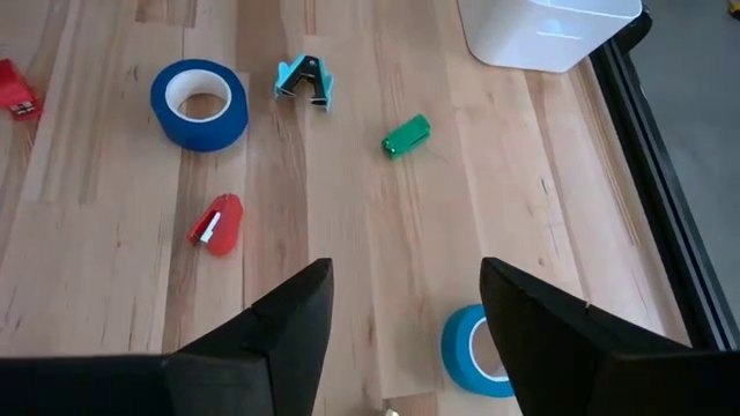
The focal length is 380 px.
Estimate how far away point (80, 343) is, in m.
0.211
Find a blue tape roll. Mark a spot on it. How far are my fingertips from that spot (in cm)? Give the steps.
Where the fingertips would meet: pixel (413, 271), depth ~ 10.9 cm
Blue tape roll: pixel (191, 76), depth ~ 26.5 cm
Forward = object depth - fingertip depth = 26.5 - 10.9 = 15.6 cm
Right of the fingertips ~ -14.3 cm
Down from the fingertips ~ -11.2 cm
Straight-line distance = sqrt(forward**2 + right**2 + down**2) = sqrt(15.6**2 + (-14.3)**2 + (-11.2)**2) = 23.9 cm
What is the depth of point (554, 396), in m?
0.071
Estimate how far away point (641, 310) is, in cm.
31.5
